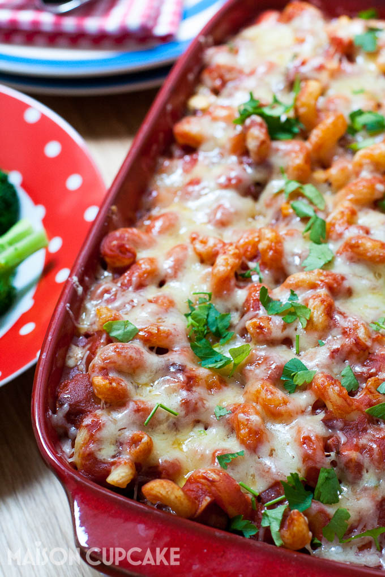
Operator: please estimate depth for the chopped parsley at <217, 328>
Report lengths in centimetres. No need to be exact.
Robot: 45 centimeters
